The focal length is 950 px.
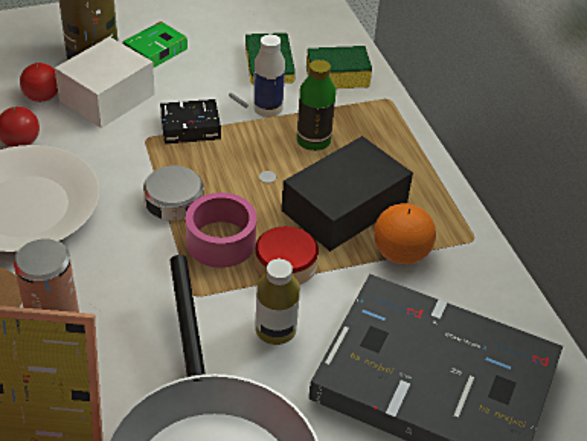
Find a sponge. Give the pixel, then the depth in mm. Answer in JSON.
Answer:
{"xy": [343, 64], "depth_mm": 1548}

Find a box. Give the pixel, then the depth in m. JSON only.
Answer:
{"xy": [345, 193], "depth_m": 1.306}

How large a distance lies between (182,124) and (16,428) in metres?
0.564

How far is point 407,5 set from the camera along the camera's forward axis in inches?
72.26

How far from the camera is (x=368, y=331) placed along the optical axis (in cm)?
117.1

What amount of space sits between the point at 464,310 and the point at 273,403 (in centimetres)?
27.8

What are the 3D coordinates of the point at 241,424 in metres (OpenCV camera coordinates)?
(-0.060, 0.237, 1.106)

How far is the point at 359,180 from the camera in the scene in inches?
52.15

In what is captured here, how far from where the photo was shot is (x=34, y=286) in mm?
1102

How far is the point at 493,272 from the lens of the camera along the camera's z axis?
1.300m

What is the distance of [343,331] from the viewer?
3.835ft

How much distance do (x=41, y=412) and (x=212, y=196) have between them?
404 millimetres

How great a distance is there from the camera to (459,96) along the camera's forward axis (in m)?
1.704

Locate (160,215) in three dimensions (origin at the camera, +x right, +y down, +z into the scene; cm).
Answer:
(-18.6, -0.6, 132.7)

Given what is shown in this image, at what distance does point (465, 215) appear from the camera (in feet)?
4.508
